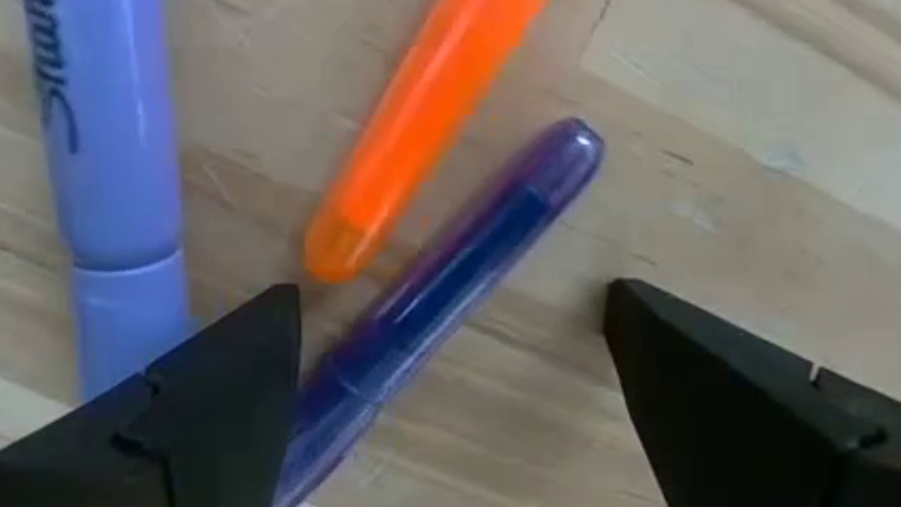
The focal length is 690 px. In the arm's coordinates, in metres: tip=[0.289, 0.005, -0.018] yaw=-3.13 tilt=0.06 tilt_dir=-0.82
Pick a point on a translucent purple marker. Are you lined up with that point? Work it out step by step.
Translucent purple marker: pixel (442, 298)
Going straight down, the gripper lands at: (467, 309)
Gap right in the picture ≈ -0.004 m
Gap up in the picture ≈ 0.005 m
Picture right, in the arm's axes = (cos(yaw), sin(yaw)) = (cos(-3.13), sin(-3.13)) = (-1.000, -0.012)
Picture up, in the arm's axes = (-sin(yaw), cos(yaw)) = (0.012, -1.000)
Move = gap right × picture right + gap up × picture up = -0.004 × (-1.000, -0.012) + 0.005 × (0.012, -1.000) = (0.004, -0.005) m
Target = tip + move = (0.289, 0.005) + (0.004, -0.005) = (0.293, 0.000) m
Distance to move = √(0.004² + (-0.005)²) = 0.006 m
Lined up (within 0.02 m)? 0.006 < 0.02, so yes
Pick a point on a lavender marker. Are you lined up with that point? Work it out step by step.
Lavender marker: pixel (81, 64)
Going straight down, the gripper lands at: (467, 309)
Gap right in the picture ≈ -0.049 m
Gap up in the picture ≈ 0.041 m
Picture right, in the arm's axes = (cos(yaw), sin(yaw)) = (cos(-3.13), sin(-3.13)) = (-1.000, -0.012)
Picture up, in the arm's axes = (-sin(yaw), cos(yaw)) = (0.012, -1.000)
Move = gap right × picture right + gap up × picture up = -0.049 × (-1.000, -0.012) + 0.041 × (0.012, -1.000) = (0.049, -0.040) m
Target = tip + move = (0.289, 0.005) + (0.049, -0.040) = (0.338, -0.035) m
Distance to move = √(0.049² + (-0.040)²) = 0.063 m
Lined up (within 0.02 m)? 0.063 ≥ 0.02, so no
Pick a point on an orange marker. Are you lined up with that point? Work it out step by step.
Orange marker: pixel (505, 22)
Going straight down, the gripper lands at: (467, 309)
Gap right in the picture ≈ 0.003 m
Gap up in the picture ≈ 0.045 m
Picture right, in the arm's axes = (cos(yaw), sin(yaw)) = (cos(-3.13), sin(-3.13)) = (-1.000, -0.012)
Picture up, in the arm's axes = (-sin(yaw), cos(yaw)) = (0.012, -1.000)
Move = gap right × picture right + gap up × picture up = 0.003 × (-1.000, -0.012) + 0.045 × (0.012, -1.000) = (-0.002, -0.045) m
Target = tip + move = (0.289, 0.005) + (-0.002, -0.045) = (0.287, -0.040) m
Distance to move = √((-0.002)² + (-0.045)²) = 0.045 m
Lined up (within 0.02 m)? 0.045 ≥ 0.02, so no
